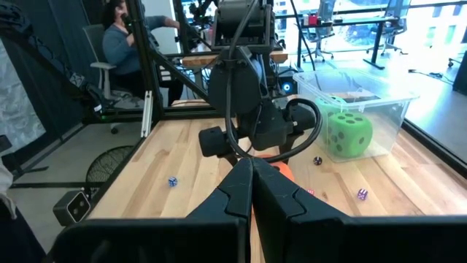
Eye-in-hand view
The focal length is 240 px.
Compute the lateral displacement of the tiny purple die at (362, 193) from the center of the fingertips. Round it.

9 inches right.

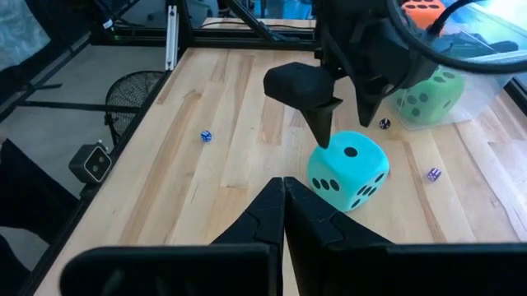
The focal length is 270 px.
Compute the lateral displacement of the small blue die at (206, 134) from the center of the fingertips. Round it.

4 inches left.

